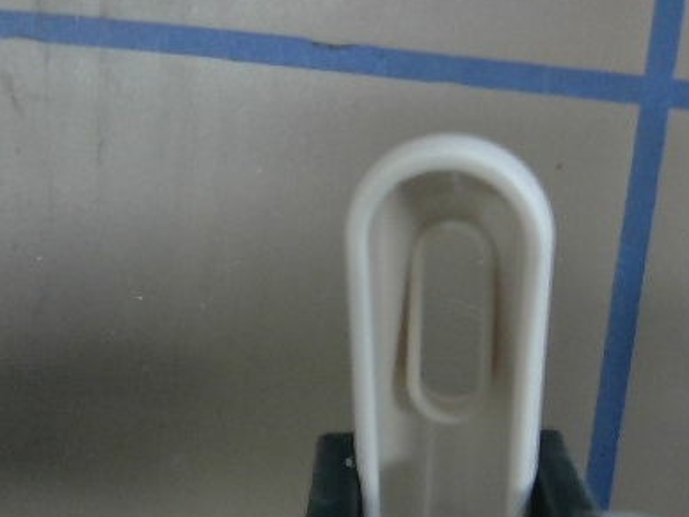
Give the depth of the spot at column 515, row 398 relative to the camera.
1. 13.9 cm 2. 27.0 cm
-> 1. 13.9 cm
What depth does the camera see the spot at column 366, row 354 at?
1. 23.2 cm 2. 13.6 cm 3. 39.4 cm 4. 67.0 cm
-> 2. 13.6 cm
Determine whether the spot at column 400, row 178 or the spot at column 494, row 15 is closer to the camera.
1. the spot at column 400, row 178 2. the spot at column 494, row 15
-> 1. the spot at column 400, row 178
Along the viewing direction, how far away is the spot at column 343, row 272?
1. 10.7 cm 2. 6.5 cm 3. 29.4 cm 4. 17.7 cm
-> 3. 29.4 cm
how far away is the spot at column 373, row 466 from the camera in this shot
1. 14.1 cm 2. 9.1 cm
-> 1. 14.1 cm
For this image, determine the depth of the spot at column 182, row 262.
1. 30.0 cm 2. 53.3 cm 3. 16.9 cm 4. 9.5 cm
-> 1. 30.0 cm
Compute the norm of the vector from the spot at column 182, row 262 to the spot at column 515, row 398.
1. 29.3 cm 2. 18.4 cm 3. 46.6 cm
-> 2. 18.4 cm
